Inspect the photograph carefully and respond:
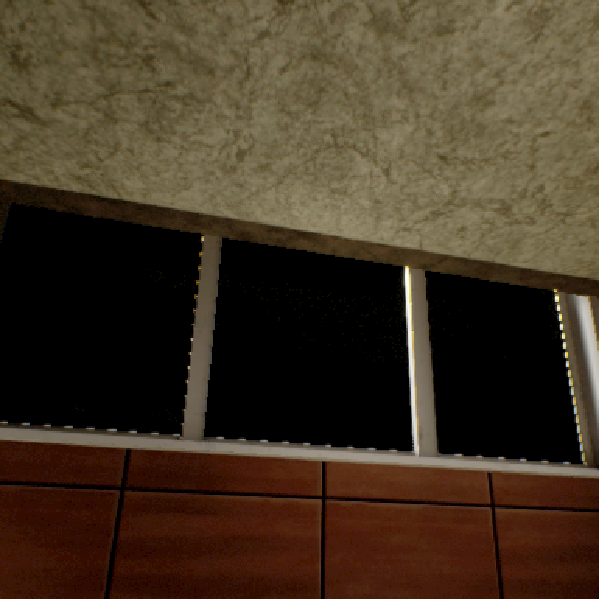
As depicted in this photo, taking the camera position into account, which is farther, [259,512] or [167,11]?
[259,512]

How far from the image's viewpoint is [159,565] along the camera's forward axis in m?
2.20

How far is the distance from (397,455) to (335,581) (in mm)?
812

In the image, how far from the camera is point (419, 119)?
2138 millimetres

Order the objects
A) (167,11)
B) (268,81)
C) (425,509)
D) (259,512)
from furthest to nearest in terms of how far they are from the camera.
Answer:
(425,509) → (259,512) → (268,81) → (167,11)

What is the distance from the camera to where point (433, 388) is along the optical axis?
3.16 metres

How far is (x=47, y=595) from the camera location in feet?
6.71

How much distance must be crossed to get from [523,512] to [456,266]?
5.01 ft

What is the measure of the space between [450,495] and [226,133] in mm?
2206

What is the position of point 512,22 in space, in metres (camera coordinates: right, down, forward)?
(0.71, -0.91, 1.75)

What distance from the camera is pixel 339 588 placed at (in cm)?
236

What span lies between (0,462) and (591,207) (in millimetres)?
3162

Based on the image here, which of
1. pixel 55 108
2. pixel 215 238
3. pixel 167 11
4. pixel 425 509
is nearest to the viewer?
pixel 167 11

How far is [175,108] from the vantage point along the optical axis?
6.94ft

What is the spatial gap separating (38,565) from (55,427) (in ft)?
2.15

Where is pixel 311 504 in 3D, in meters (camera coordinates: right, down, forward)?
(0.06, 1.07, 2.49)

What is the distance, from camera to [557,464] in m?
3.14

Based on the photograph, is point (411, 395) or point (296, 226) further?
point (411, 395)

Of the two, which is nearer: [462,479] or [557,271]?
[462,479]

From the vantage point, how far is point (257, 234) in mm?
2952

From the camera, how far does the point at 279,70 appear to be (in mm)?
1944

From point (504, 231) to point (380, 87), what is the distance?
128cm

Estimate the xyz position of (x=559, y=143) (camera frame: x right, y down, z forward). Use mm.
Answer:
(1130, -667, 2247)
